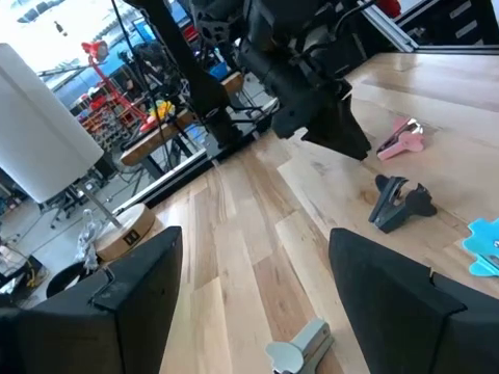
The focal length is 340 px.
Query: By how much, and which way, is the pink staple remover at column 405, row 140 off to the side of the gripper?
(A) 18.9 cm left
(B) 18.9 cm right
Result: B
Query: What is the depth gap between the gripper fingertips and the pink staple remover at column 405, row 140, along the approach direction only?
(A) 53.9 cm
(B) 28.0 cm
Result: B
